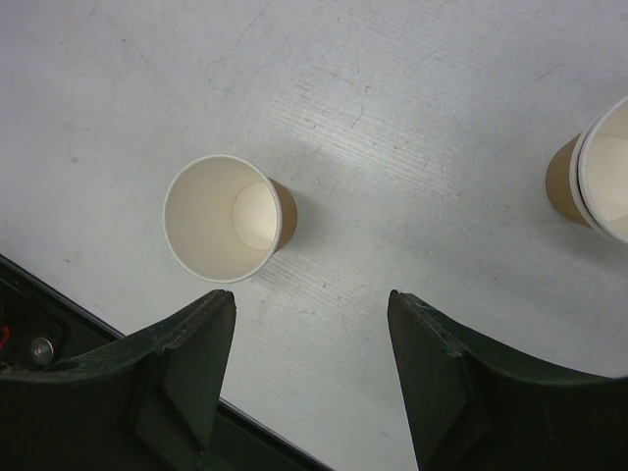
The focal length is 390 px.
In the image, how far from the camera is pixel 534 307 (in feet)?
0.979

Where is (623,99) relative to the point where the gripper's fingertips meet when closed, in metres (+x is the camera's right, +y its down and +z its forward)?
(0.157, -0.085, 0.040)

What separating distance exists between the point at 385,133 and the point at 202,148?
168mm

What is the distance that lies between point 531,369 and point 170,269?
1.158 feet

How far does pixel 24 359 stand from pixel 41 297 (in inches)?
2.92

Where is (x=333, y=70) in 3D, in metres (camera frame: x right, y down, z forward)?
(0.018, -0.139, 0.326)

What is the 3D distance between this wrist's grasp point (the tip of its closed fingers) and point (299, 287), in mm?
197

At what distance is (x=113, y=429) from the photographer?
0.062m

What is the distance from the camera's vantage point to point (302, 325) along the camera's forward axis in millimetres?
346

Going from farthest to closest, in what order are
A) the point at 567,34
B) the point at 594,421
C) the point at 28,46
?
the point at 28,46, the point at 567,34, the point at 594,421

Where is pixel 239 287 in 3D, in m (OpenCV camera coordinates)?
(-0.067, 0.049, 0.359)

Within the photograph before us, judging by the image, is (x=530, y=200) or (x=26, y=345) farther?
(x=26, y=345)

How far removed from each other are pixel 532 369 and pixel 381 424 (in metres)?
0.296

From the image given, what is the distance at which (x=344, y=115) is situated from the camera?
32.6 centimetres

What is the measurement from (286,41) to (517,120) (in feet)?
0.661

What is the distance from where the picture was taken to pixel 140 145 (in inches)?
14.80

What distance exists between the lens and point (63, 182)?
40.2 cm

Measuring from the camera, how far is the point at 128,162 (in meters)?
0.381

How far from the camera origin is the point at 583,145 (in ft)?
0.654

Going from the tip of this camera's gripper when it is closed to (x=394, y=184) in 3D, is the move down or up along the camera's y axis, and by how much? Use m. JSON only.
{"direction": "up", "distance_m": 0.059}

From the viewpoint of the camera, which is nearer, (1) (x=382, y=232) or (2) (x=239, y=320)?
(1) (x=382, y=232)

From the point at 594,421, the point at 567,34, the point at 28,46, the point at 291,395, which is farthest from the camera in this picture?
the point at 28,46

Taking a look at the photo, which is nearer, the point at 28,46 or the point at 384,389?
the point at 384,389

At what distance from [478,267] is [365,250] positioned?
9.1cm

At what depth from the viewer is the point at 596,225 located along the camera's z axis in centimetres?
20.6

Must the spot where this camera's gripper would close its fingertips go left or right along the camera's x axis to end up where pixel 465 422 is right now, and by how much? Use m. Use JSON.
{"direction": "right", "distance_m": 0.033}

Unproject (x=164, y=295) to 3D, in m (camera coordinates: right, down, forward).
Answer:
(-0.145, 0.061, 0.379)
